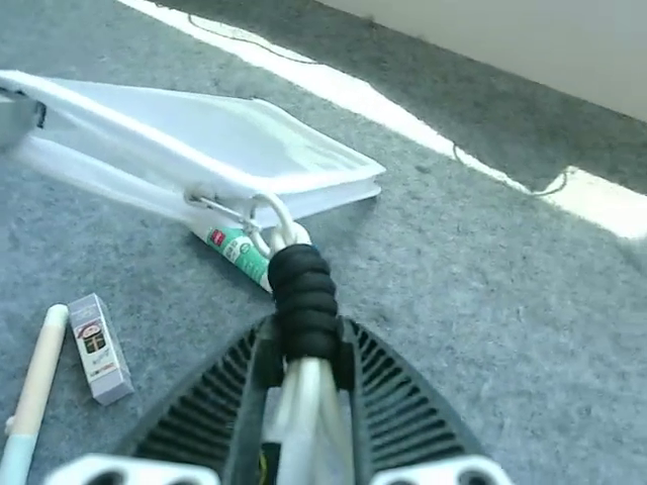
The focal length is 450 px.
Judging by eye, the spot at pixel (129,219) is 31.1 centimetres from the camera.
The spot at pixel (200,324) appears at a camera distance of 26.6 centimetres.
The photo places the spot at pixel (205,69) at a depth of 43.1 centimetres.
